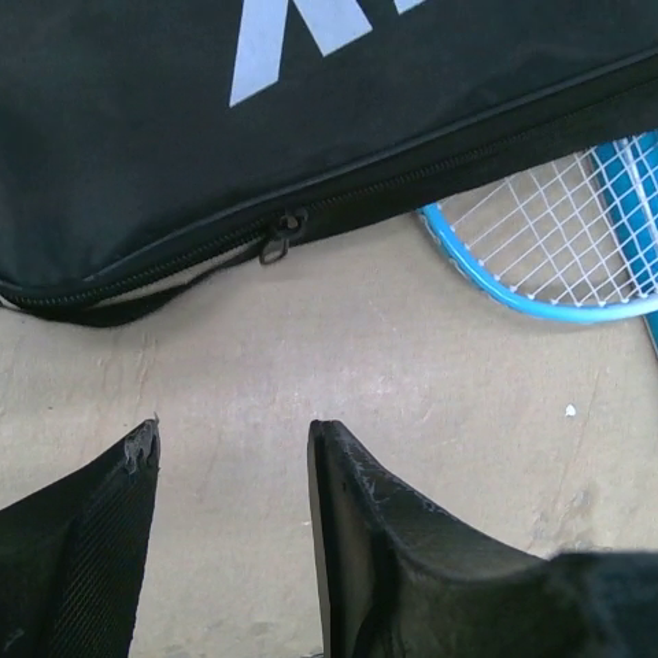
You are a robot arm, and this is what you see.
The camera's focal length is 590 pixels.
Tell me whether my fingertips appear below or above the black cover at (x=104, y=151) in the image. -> Below
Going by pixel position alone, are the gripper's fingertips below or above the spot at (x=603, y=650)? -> Above
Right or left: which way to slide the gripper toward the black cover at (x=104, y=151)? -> Left
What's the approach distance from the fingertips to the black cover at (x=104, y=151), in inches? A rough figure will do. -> About 3 in
